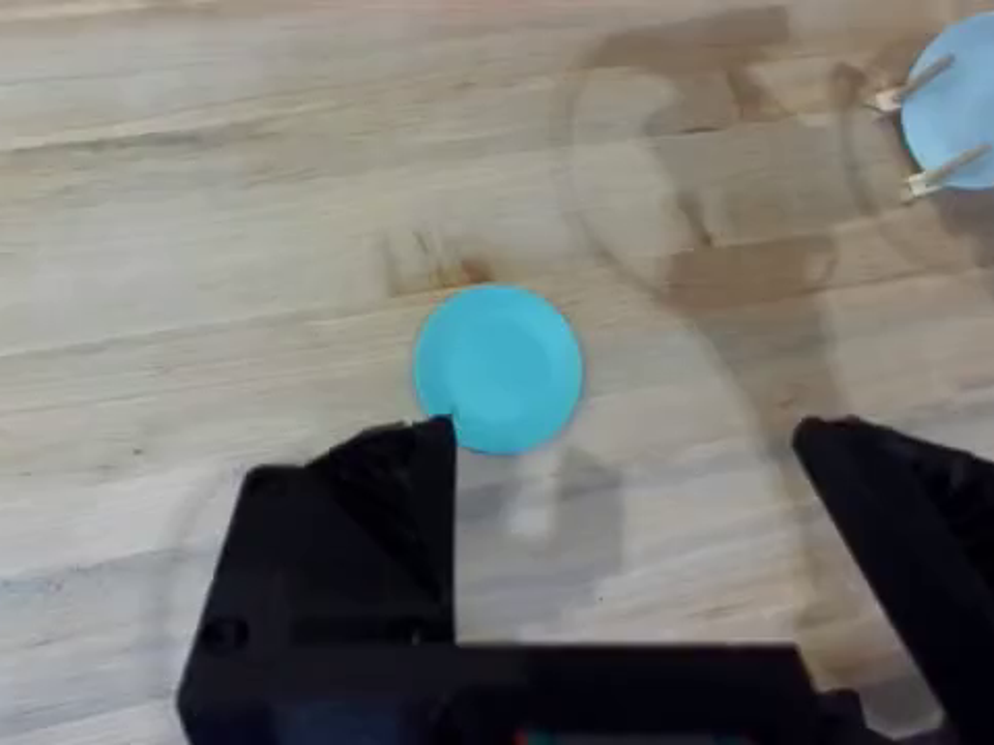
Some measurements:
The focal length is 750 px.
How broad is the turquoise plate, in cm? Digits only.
11.6

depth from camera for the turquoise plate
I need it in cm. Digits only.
51.2

